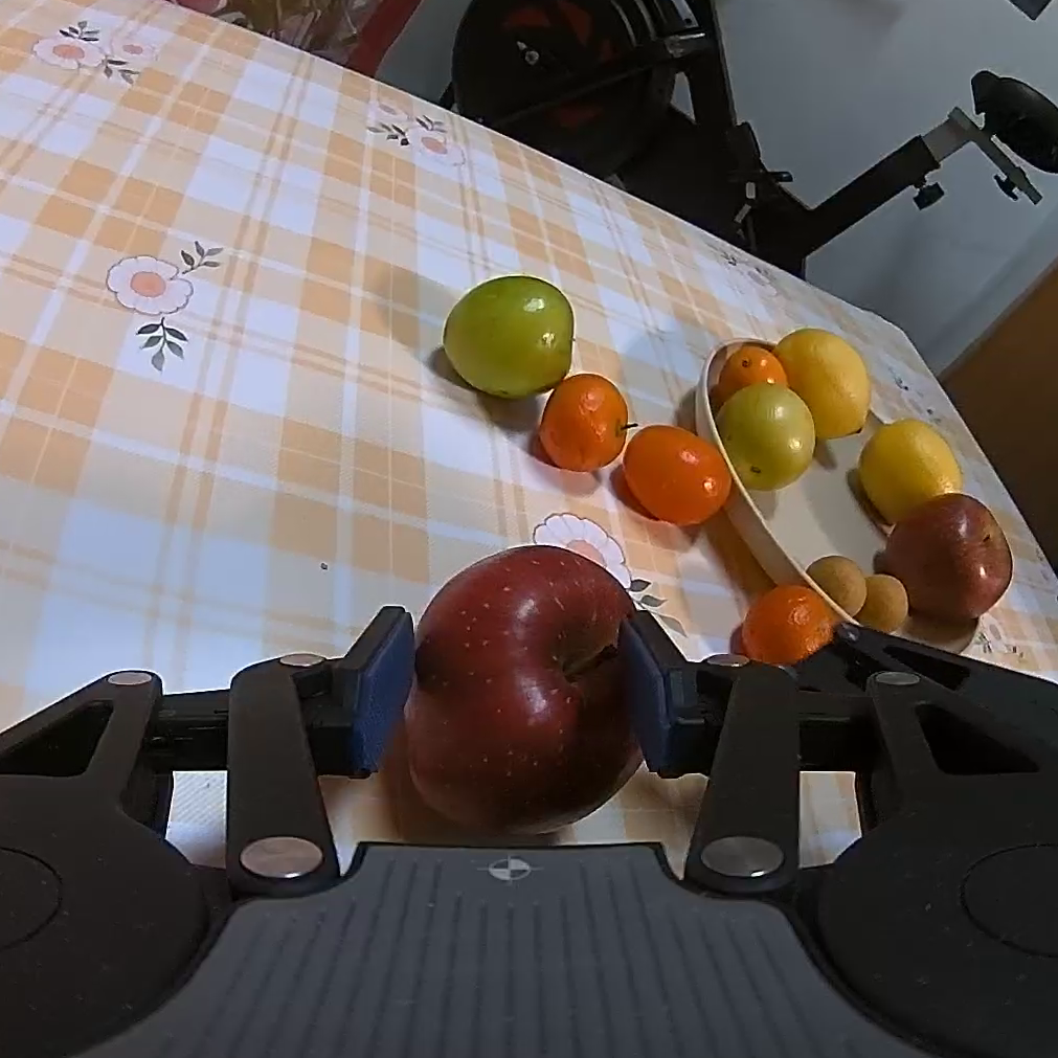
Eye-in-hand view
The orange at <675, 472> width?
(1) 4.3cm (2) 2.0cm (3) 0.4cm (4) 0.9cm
(1)
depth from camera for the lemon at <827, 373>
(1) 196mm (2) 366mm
(2)
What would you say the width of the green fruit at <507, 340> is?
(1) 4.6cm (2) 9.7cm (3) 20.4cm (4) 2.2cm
(1)
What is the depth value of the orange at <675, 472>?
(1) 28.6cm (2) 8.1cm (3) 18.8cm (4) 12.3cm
(1)
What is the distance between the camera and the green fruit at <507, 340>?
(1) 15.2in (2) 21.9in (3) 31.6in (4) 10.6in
(4)
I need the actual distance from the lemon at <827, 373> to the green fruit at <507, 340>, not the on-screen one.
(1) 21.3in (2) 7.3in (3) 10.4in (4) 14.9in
(2)
